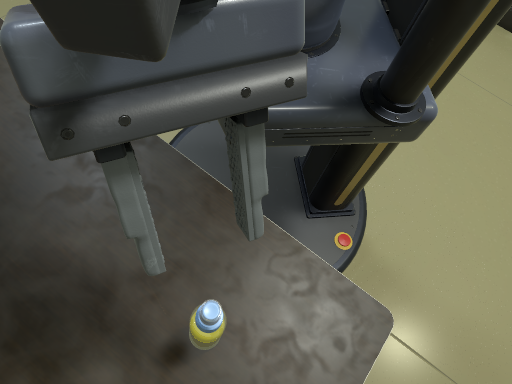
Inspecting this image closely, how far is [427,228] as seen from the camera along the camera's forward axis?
4.519 ft

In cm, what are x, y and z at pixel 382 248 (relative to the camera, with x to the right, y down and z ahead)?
(41.7, 18.6, 131.5)

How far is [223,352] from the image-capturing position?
39.1 cm

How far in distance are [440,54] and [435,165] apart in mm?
1184

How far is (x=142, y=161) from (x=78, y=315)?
184 mm

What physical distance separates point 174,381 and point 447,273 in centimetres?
117.4

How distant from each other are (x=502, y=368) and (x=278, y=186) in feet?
2.864

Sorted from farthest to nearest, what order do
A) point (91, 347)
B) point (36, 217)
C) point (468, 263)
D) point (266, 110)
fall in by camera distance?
point (468, 263) > point (36, 217) > point (91, 347) > point (266, 110)

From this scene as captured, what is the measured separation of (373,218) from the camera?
1.363 m

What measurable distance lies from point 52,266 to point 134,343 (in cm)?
11.6

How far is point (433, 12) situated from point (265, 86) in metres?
0.324

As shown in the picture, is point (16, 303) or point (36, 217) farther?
point (36, 217)

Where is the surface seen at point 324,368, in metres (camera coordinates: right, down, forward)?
(0.068, 0.176, 0.399)

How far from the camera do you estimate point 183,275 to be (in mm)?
421

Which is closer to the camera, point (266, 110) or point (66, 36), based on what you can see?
point (66, 36)

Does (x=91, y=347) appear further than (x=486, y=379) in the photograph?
No

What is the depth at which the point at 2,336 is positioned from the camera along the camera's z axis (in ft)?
1.210

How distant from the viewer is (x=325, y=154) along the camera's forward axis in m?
0.911

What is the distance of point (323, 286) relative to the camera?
43.8cm

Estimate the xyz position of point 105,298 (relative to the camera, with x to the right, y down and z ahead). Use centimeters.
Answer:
(-15.0, 10.6, 39.8)

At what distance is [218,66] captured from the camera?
0.514ft

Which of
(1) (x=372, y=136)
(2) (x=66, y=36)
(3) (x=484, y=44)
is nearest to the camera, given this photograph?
(2) (x=66, y=36)

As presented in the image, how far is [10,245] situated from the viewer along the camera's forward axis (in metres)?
0.408
